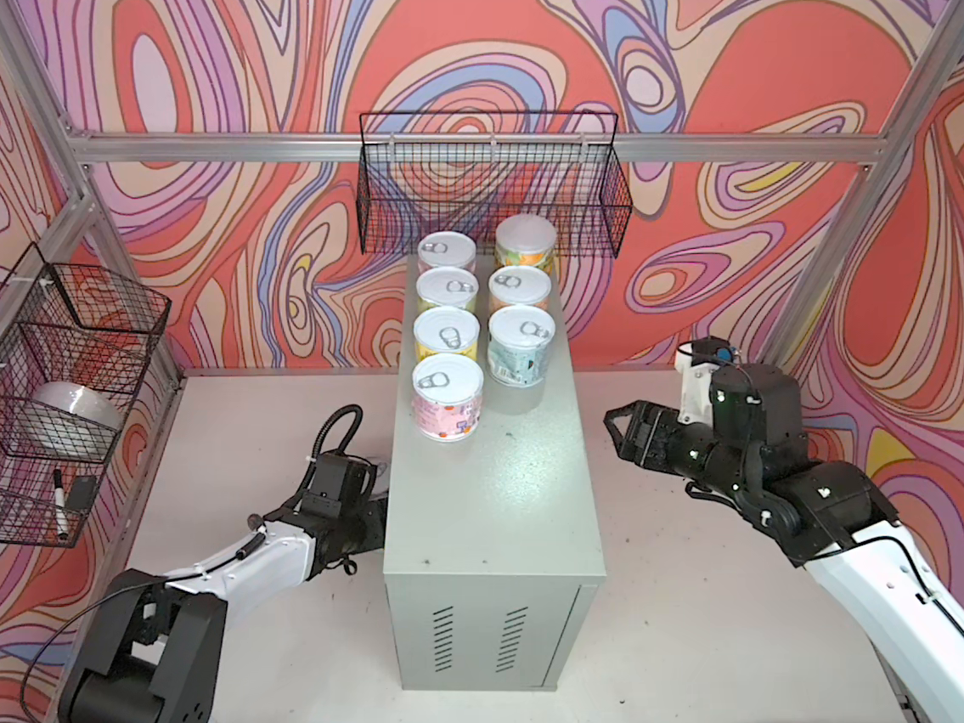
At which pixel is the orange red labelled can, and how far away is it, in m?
(512, 285), 0.762 m
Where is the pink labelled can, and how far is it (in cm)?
(442, 248), 80.7 cm
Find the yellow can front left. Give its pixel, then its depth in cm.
(436, 330), 70.6 cm
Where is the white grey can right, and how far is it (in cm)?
(448, 388), 65.3 cm
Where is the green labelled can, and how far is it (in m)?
(442, 286), 0.761 m
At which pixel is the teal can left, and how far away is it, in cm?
(521, 337), 70.4 cm
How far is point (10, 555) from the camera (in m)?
0.811
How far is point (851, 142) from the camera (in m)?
0.927
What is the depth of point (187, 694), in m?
0.451
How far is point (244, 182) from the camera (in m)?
0.978
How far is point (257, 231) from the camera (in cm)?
104.9
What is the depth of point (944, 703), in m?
0.400
